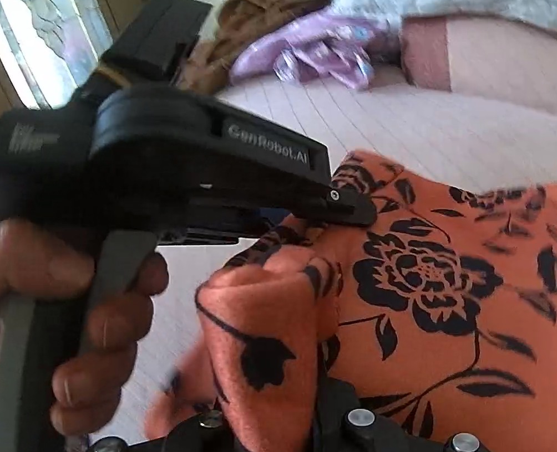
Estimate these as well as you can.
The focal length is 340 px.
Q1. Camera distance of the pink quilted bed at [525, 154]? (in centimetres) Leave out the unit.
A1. 33.3

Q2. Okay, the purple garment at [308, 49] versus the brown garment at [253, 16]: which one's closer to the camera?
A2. purple garment

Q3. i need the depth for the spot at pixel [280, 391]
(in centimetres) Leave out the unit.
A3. 7.2

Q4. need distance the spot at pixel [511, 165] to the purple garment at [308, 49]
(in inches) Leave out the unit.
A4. 15.8

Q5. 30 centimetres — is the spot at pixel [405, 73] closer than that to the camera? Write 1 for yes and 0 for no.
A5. 0

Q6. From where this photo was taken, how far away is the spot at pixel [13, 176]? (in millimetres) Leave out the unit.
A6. 71

